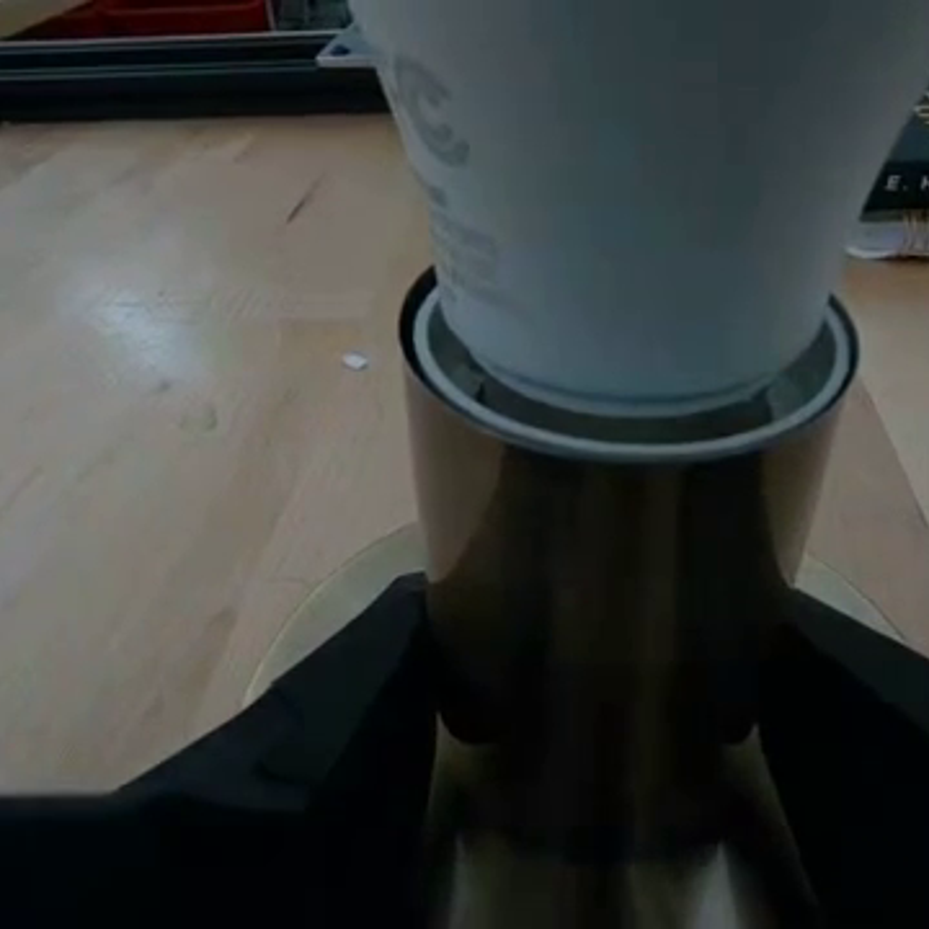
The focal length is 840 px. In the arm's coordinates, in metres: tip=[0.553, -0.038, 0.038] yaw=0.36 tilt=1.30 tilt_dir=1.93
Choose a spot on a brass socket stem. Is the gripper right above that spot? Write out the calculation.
Brass socket stem: at (615, 649)
Spot straight below the gripper: (588, 762)
Error right in the image: about -0.001 m
Error up in the image: about -0.025 m (measured parallel to the ground, though from here the point appears above the landing spot)
Image right, in the arm's axes = (cos(yaw), sin(yaw)) = (cos(0.36), sin(0.36)) = (0.936, 0.352)
Image up, in the arm's axes = (-sin(yaw), cos(yaw)) = (-0.352, 0.936)
Move = error right * image right + error up * image up = -0.001 * (0.936, 0.352) + (-0.025) * (-0.352, 0.936) = (0.008, -0.024) m
Goal = tip + move = (0.553, -0.038) + (0.008, -0.024) = (0.561, -0.062) m
Length of the move = sqrt(0.008^2 + (-0.024)^2) = 0.025 m
Lined up (within 0.02 m)? 0.025 >= 0.02, so no
